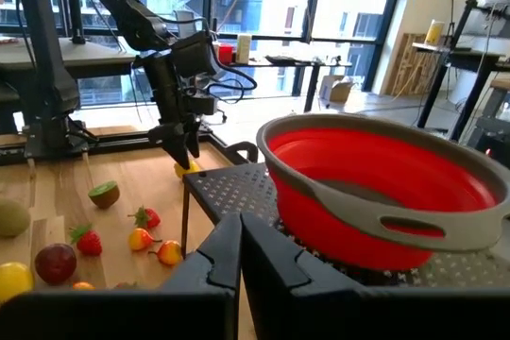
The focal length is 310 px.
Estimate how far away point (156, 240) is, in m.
0.458
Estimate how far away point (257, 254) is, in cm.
7.9
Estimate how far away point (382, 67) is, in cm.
470.2
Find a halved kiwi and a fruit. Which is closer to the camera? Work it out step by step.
Halved kiwi: at (105, 194), depth ≈ 50.8 cm
Fruit: at (56, 259), depth ≈ 36.7 cm
Depths: 36.7 < 50.8
Answer: fruit
